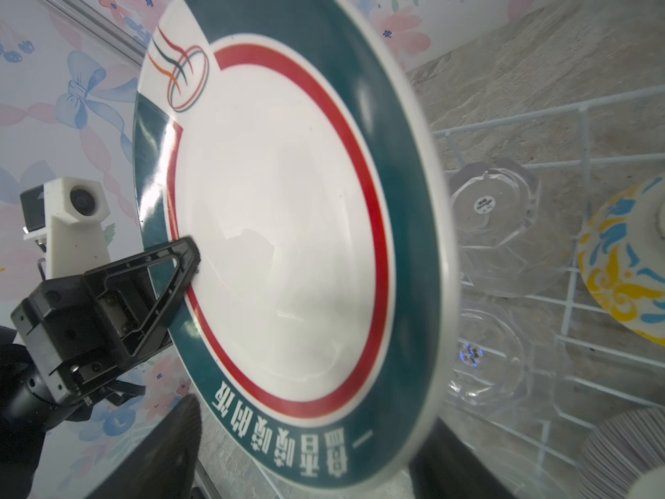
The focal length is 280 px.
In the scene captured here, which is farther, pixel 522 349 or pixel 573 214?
pixel 573 214

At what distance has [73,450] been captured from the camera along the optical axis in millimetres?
514

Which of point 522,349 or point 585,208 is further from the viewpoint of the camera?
point 585,208

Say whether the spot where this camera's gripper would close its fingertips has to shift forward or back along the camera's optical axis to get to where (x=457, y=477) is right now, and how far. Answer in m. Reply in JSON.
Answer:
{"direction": "back", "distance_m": 0.028}

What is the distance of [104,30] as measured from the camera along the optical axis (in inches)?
20.28

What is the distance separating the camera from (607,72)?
29.5 centimetres

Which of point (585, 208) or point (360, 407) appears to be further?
point (585, 208)

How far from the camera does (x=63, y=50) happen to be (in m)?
0.484

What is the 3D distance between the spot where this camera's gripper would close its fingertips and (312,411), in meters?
0.032

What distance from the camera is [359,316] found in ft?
0.328

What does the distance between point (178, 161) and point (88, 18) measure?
637 mm

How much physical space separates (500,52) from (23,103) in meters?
0.765

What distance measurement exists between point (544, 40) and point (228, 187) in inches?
15.59

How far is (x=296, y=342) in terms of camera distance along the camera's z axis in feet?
0.431

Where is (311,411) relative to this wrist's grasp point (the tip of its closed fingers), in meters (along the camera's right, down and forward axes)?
(0.003, 0.016, 0.029)

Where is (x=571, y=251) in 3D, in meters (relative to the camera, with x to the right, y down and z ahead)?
(0.187, 0.002, 0.246)

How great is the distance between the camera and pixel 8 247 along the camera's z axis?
42.7cm

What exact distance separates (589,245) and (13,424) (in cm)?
44.3

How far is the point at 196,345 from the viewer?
0.177 metres

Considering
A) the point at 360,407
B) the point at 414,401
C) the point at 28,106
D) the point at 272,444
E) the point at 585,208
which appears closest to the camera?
the point at 414,401

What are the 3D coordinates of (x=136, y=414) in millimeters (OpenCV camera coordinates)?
(-456, 359, 600)

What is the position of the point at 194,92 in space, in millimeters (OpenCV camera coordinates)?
(-67, -71, 129)

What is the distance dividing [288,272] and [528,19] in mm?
434

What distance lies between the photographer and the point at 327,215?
0.096 m

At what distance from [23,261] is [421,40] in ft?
2.471

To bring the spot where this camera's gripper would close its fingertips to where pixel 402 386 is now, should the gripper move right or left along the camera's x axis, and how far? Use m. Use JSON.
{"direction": "right", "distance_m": 0.032}

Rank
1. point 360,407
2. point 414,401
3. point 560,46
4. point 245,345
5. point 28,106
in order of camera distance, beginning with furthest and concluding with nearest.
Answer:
point 28,106 → point 560,46 → point 245,345 → point 360,407 → point 414,401
